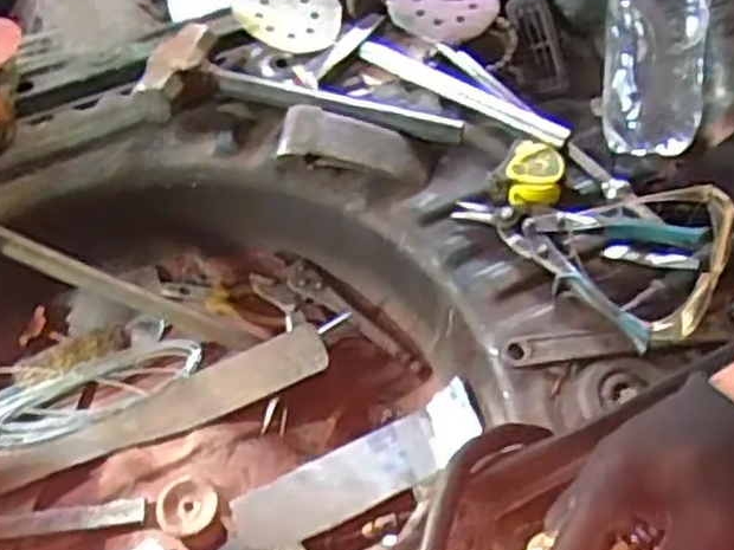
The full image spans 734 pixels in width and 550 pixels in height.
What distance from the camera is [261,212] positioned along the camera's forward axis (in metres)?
0.962

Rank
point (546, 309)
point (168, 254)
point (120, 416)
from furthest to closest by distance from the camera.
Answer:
point (168, 254)
point (120, 416)
point (546, 309)

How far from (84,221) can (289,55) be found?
0.295 meters

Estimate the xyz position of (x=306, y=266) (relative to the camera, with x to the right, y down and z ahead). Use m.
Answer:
(-0.069, -0.009, 0.991)

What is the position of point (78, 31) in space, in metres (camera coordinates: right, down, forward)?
(-0.467, -0.396, 1.429)

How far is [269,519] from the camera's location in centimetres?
83.6

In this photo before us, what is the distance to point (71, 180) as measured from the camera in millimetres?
934

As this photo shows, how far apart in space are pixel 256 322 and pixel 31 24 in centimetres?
82.7

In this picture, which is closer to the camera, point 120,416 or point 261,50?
point 120,416

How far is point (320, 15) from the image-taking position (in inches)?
40.56

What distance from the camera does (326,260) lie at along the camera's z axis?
989 mm

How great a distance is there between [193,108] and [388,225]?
26.2 cm

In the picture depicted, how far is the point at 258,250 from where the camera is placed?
1.007 metres

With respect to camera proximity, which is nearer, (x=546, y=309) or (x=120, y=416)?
(x=546, y=309)

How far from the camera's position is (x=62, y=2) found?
4.733 feet

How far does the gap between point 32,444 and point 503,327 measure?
49.5 cm

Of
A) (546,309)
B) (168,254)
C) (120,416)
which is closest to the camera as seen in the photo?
(546,309)

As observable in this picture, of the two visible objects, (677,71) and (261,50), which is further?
(261,50)

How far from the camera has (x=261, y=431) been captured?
90.1cm

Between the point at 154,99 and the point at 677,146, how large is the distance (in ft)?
1.818

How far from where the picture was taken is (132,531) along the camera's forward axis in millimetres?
845

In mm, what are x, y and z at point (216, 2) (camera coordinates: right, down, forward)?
(-302, -546, 1751)

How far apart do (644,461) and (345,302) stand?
2.009 feet
